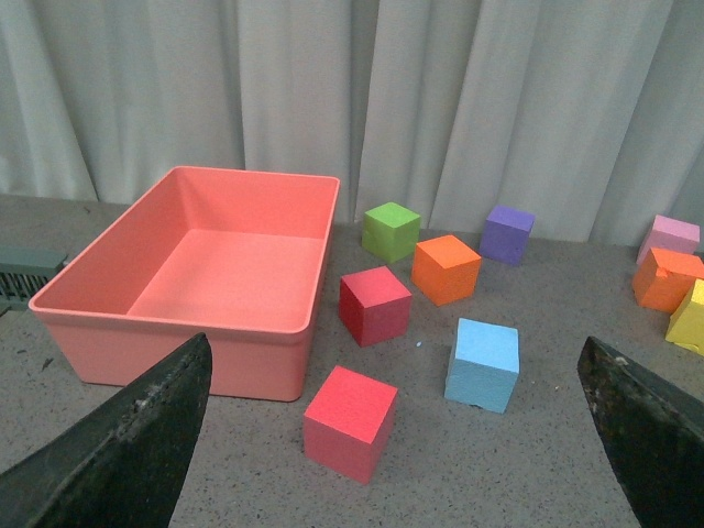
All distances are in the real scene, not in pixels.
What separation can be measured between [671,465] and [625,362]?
0.78 inches

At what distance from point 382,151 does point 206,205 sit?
0.28m

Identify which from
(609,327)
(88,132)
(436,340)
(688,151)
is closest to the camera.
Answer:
(436,340)

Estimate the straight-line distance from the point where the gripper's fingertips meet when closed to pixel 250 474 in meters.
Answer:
0.31

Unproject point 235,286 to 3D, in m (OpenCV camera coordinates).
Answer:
(-0.149, 0.021, 0.570)

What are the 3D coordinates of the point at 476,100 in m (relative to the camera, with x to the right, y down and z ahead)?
(0.175, -0.236, 0.607)

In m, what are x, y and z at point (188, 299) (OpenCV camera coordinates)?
(-0.200, 0.036, 0.541)

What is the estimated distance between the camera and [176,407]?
0.08m

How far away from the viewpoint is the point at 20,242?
0.64 meters

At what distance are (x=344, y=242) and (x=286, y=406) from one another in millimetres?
320

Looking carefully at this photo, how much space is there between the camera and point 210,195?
652 millimetres

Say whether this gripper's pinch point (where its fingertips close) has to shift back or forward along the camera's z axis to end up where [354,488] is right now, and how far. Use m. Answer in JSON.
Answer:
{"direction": "forward", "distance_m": 0.253}

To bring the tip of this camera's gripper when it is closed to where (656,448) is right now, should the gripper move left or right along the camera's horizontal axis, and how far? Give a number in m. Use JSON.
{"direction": "right", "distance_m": 0.044}

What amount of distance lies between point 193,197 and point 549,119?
21.01 inches

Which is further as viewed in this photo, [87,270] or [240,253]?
[240,253]

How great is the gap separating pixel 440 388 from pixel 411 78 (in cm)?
42.0

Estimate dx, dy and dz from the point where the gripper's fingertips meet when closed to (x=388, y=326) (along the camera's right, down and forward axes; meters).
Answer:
(0.032, 0.044, 0.388)

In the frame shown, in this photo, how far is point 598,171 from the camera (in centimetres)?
65.4

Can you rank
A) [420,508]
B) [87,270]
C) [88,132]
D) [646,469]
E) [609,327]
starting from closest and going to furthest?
[646,469] < [420,508] < [87,270] < [609,327] < [88,132]

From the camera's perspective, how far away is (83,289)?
42.9 cm

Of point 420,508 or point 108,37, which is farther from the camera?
point 108,37

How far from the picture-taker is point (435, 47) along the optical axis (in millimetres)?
600

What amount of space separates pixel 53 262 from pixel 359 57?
0.49 meters

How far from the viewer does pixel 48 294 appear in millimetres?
382

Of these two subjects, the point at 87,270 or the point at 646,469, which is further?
the point at 87,270

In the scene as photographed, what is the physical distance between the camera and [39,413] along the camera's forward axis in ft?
1.30

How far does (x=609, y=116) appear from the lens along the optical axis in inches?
23.94
